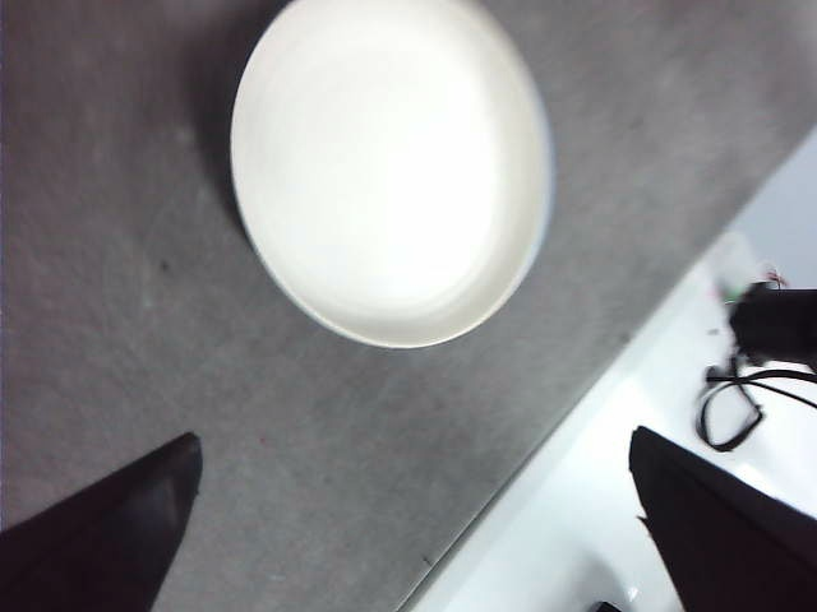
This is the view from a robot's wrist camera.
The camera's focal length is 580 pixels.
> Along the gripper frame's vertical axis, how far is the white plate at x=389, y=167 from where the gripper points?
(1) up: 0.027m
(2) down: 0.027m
(1) up: 0.027m
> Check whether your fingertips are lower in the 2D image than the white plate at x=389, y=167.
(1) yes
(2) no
(1) yes
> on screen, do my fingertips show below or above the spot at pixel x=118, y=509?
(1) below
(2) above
(2) above
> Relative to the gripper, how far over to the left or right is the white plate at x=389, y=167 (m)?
Left: 0.018m
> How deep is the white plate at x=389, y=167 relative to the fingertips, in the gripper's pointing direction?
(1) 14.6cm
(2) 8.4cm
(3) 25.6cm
(3) 25.6cm
